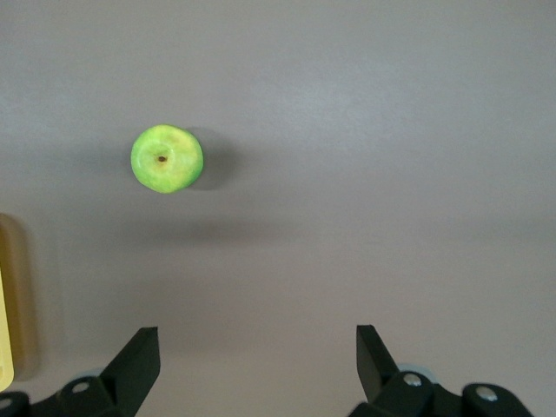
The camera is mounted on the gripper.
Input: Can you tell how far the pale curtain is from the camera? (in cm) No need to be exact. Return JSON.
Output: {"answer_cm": null}
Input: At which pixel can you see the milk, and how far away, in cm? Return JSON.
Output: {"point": null, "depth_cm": null}
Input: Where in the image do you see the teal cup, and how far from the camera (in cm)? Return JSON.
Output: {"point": null, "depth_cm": null}
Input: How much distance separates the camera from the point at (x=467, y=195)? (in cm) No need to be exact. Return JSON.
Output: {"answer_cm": 46}
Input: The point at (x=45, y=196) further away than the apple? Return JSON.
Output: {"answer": true}
